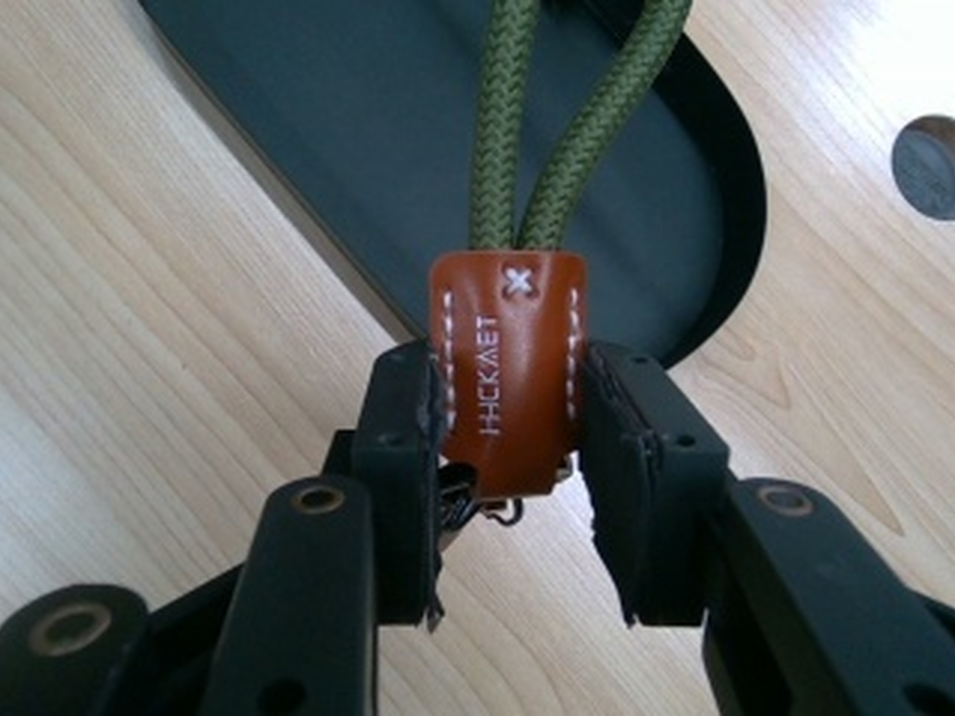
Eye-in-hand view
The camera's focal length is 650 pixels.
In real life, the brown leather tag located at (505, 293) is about 3.6 cm long.
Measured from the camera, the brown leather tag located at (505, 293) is 9.3 cm away.
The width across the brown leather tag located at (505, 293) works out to 2.0 cm.
